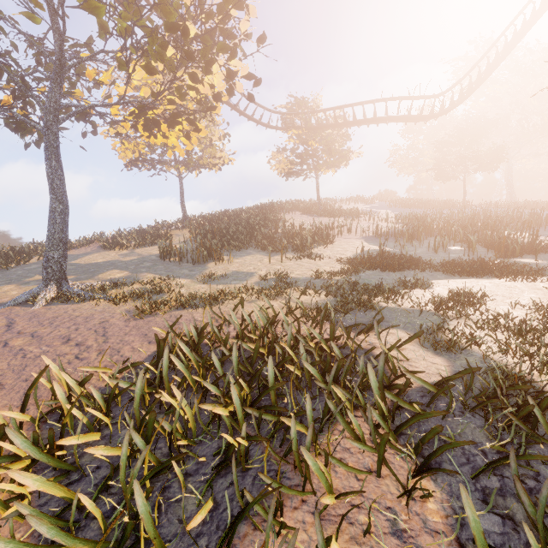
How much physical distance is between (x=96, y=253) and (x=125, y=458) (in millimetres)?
20394

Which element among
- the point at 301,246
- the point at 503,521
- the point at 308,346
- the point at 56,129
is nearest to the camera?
the point at 503,521

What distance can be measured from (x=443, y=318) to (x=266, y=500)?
6.44 metres

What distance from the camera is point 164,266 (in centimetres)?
1491

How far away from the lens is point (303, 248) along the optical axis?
16484mm

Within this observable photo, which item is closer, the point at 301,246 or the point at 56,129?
the point at 56,129

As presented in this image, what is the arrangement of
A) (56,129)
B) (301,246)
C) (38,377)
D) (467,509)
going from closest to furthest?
1. (467,509)
2. (38,377)
3. (56,129)
4. (301,246)

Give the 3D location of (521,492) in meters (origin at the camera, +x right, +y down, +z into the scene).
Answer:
(2.06, 1.83, 2.29)

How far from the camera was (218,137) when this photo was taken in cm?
2681

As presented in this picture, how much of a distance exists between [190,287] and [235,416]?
7.85 m

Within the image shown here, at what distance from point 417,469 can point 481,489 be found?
59 centimetres

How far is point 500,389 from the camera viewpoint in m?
3.95

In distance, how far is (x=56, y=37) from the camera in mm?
11094

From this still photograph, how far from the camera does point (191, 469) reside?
304cm

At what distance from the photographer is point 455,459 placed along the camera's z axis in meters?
3.08

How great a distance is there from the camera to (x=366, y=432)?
350 cm

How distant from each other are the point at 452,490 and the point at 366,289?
23.2ft

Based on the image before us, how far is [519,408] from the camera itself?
3652 mm

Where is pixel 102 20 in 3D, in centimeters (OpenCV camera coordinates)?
(-604, -893, 963)

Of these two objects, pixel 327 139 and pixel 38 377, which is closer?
pixel 38 377

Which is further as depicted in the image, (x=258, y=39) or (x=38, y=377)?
(x=258, y=39)

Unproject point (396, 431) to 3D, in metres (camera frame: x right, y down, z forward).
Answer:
(1.47, 1.89, 3.28)

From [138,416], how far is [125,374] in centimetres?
176
